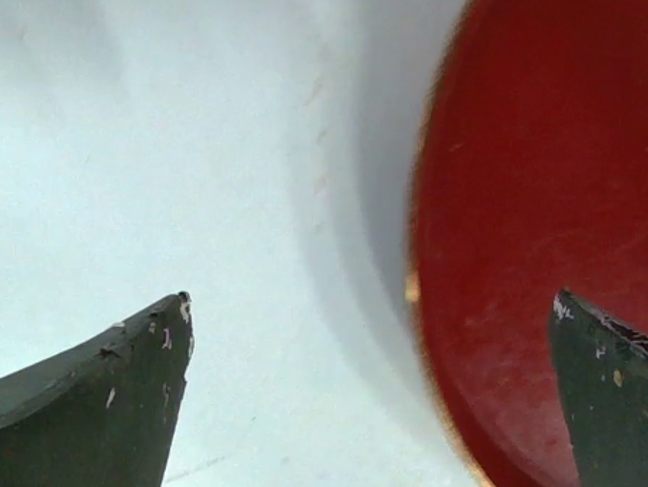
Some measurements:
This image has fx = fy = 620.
From the viewpoint of this photo, the spot at pixel (461,112) is twenty centimetres away.
From the lens, the spot at pixel (542,272) is about twenty-two centimetres away.
From the look of it, the spot at pixel (142,102) is nineteen centimetres from the camera.
Of the spot at pixel (236,457) and the spot at pixel (402,22), nearest the camera position is the spot at pixel (402,22).
The distance from the camera to the spot at pixel (467,238) is twenty-one centimetres.
The estimated depth of the spot at pixel (5,261) from the camera is twenty centimetres.
